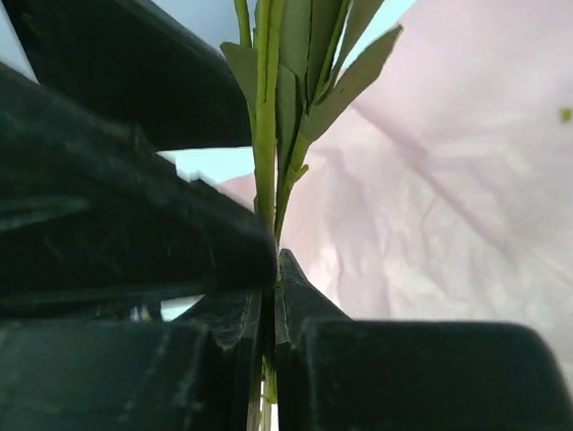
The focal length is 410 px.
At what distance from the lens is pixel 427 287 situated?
0.298 metres

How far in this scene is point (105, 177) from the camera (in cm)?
6.3

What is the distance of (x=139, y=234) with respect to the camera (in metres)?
0.069

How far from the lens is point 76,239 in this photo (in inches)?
2.72

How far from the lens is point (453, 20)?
0.373 meters

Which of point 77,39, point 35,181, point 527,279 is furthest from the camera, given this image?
point 527,279

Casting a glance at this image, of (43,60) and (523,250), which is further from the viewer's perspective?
(523,250)

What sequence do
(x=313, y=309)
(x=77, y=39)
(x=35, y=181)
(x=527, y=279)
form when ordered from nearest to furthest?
1. (x=35, y=181)
2. (x=313, y=309)
3. (x=77, y=39)
4. (x=527, y=279)

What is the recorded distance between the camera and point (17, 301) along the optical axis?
0.251 feet

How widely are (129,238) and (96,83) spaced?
7.6 centimetres

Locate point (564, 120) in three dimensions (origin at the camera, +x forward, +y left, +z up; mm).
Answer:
(290, -199, 68)

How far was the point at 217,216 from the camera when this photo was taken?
0.071m

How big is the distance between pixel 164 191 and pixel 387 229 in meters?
0.283

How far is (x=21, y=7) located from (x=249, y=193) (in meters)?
0.320

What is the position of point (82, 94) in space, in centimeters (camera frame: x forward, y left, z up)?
(12.4, 6.4, 3.8)

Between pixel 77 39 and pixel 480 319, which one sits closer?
pixel 77 39

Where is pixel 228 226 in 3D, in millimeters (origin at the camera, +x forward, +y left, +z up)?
(72, 10, -2)

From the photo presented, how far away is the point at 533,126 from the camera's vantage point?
30.0cm

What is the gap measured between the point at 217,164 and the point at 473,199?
288 millimetres

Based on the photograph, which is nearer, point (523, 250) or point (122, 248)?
point (122, 248)

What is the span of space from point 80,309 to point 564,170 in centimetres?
30.9

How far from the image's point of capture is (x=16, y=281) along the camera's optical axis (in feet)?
0.242

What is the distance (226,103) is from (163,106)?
0.020 meters
